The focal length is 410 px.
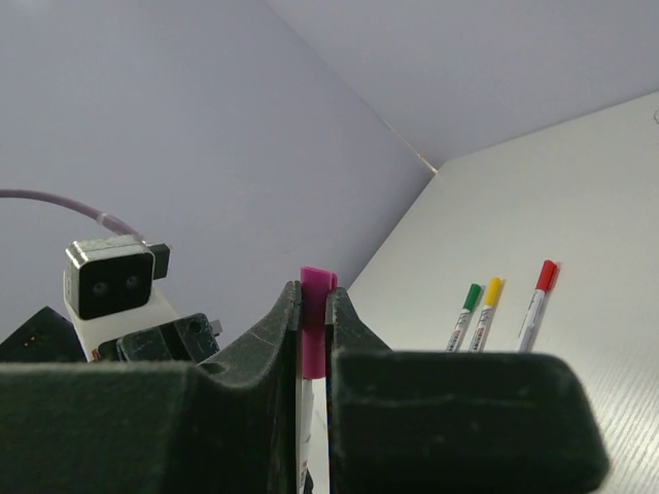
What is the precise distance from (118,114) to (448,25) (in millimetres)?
604

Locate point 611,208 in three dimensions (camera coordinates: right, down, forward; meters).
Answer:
(0.300, -0.039, 0.439)

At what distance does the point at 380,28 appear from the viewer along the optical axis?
0.73 metres

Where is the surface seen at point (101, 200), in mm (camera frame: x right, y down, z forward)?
(-434, -81, 738)

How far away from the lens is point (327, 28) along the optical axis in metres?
0.81

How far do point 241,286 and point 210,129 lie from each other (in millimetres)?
324

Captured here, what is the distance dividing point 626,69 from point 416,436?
66.0 cm

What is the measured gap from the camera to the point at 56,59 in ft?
2.35

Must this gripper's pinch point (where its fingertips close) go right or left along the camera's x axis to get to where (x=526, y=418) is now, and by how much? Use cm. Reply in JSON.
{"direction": "right", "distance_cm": 1.8}

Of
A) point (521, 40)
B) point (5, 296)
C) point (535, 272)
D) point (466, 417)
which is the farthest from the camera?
point (5, 296)

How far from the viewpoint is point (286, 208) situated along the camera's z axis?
2.840ft

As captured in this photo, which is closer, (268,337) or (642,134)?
(268,337)

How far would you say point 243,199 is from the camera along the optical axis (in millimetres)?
833

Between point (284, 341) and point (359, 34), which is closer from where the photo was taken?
point (284, 341)

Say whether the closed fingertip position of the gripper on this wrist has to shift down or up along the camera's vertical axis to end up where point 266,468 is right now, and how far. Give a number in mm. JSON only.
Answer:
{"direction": "down", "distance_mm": 21}

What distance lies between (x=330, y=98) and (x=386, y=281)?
0.44 meters

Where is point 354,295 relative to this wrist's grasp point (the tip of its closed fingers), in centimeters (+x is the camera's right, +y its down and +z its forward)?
(3.8, 8.6, 65.8)

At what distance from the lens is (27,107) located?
0.70 meters

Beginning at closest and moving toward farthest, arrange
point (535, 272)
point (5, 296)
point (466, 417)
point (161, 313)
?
point (466, 417) < point (161, 313) < point (535, 272) < point (5, 296)

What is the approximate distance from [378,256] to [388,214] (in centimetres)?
14.1

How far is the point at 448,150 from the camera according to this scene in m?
0.90

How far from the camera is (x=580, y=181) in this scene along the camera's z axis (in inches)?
20.12

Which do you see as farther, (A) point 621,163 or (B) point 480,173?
(B) point 480,173

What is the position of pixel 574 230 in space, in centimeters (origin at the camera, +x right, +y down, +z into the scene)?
(27.1, -1.6, 46.0)

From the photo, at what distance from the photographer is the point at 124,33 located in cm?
75.5

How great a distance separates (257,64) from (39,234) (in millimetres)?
526

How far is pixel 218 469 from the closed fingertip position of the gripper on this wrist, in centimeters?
10.6
